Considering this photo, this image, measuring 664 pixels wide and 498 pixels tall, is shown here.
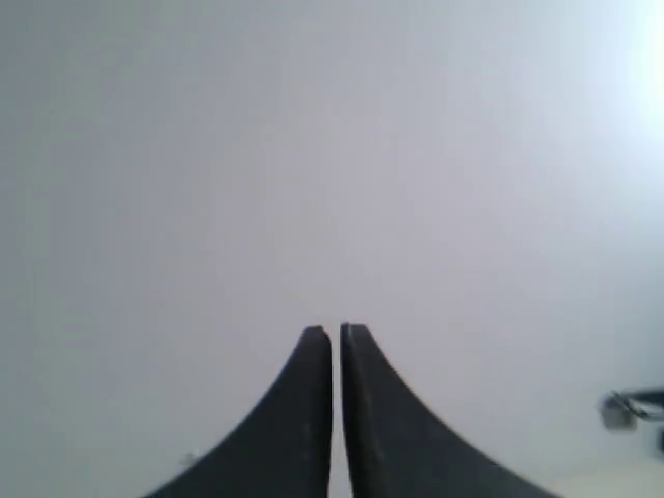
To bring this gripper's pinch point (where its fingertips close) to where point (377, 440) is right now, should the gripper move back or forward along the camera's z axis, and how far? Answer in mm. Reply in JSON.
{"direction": "back", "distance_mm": 48}

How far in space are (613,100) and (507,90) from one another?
0.186 meters

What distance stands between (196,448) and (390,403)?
658 millimetres

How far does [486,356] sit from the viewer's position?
77.6 cm

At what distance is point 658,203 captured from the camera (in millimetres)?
822

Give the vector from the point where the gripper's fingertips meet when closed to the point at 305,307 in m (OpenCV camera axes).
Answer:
(-0.035, 0.079, 0.572)

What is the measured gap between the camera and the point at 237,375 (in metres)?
0.670

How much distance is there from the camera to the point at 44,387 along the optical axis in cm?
60.0

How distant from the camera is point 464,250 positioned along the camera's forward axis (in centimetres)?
73.5

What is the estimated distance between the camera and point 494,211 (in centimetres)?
74.4

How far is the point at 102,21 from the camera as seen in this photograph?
1.960ft

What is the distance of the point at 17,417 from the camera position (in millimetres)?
592

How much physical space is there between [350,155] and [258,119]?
12.8cm

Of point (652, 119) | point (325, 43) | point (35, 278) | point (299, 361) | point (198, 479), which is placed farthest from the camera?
point (652, 119)

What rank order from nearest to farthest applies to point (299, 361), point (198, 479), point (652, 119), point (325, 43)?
point (198, 479), point (299, 361), point (325, 43), point (652, 119)

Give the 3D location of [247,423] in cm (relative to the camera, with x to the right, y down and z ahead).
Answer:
(-1.2, 2.9, 7.6)

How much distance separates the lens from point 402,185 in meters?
0.703

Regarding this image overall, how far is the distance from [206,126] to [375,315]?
342 millimetres

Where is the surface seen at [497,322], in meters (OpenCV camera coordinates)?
(0.252, 0.145, 0.772)

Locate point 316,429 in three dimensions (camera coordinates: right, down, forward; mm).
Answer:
(-2, 30, 76)

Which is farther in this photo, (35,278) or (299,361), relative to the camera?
(35,278)

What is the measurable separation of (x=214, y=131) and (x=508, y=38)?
426 millimetres

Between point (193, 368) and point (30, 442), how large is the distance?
0.194 metres

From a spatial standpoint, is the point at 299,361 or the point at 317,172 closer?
the point at 299,361

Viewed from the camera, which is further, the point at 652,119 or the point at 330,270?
the point at 652,119

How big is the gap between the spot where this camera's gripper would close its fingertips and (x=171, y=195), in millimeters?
553

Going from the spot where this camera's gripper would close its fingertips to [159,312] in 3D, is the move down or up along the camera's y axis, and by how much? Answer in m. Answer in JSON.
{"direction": "down", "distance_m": 0.076}
